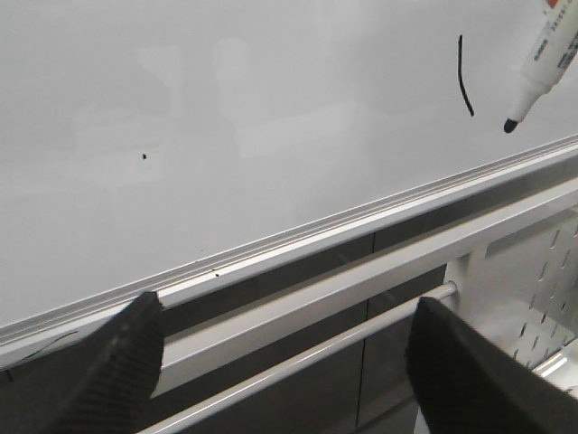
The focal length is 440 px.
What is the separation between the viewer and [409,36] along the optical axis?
23.1 centimetres

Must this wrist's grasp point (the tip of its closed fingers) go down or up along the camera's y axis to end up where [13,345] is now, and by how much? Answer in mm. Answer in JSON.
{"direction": "down", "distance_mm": 27}

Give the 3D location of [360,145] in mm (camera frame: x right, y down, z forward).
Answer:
(39, -30, 245)

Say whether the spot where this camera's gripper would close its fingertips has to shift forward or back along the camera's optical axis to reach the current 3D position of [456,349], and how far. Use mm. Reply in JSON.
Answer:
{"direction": "back", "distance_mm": 26}

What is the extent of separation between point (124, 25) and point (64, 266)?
0.099 metres

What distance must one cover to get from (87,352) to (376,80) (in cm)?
19.3

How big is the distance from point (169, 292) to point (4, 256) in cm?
7.0

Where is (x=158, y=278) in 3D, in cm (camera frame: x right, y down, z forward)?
(-6.3, 3.8, 21.4)

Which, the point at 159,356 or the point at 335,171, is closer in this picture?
the point at 159,356

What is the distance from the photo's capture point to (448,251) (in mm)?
327

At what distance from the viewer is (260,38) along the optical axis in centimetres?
18.9

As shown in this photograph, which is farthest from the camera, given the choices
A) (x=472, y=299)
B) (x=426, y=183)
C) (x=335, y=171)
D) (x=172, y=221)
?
(x=472, y=299)

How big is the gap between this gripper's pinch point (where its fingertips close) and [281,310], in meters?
0.158

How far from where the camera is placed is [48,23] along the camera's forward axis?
0.478ft

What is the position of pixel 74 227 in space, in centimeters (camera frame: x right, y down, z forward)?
(-8.6, 1.1, 18.0)

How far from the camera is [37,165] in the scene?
0.163 m

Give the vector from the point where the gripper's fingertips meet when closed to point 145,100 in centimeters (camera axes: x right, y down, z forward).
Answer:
(-5.5, -7.1, 5.7)

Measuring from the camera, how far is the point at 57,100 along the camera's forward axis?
0.157 meters

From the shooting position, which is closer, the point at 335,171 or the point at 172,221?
the point at 172,221

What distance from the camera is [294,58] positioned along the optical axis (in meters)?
0.201

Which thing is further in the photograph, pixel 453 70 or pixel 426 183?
pixel 426 183

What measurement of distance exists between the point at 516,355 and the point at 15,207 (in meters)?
0.530

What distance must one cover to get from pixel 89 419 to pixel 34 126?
0.116 m

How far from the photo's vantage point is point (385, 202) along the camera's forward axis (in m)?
0.277

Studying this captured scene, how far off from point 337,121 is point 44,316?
0.530ft

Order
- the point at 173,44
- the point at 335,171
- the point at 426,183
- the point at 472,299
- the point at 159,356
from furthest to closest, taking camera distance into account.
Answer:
the point at 472,299, the point at 426,183, the point at 335,171, the point at 173,44, the point at 159,356

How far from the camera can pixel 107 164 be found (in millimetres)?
176
